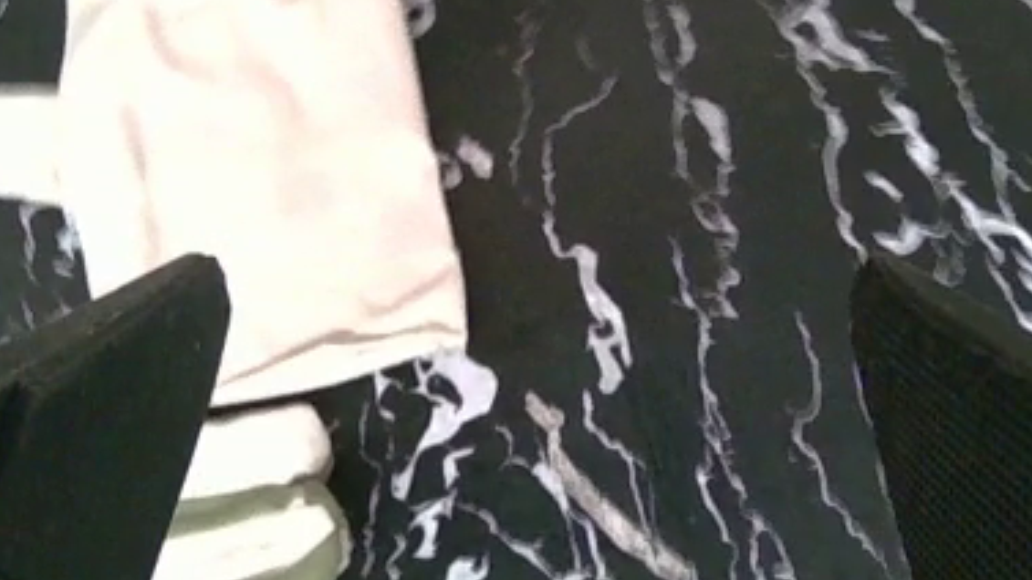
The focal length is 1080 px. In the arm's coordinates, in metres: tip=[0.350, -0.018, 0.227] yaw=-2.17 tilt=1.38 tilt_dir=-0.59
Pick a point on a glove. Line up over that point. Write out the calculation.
Glove: pixel (236, 119)
Going straight down, the gripper lands at: (597, 537)
Gap right in the image ≈ -0.130 m
Gap up in the image ≈ 0.145 m
Image right, in the arm's axes = (cos(yaw), sin(yaw)) = (cos(-2.17), sin(-2.17)) = (-0.564, -0.826)
Image up, in the arm's axes = (-sin(yaw), cos(yaw)) = (0.826, -0.564)
Move = gap right * image right + gap up * image up = -0.130 * (-0.564, -0.826) + 0.145 * (0.826, -0.564) = (0.193, 0.026) m
Target = tip + move = (0.350, -0.018) + (0.193, 0.026) = (0.543, 0.008) m
Distance to move = sqrt(0.193^2 + 0.026^2) = 0.195 m
Already lined up (within 0.02 m)? 0.195 >= 0.02, so no
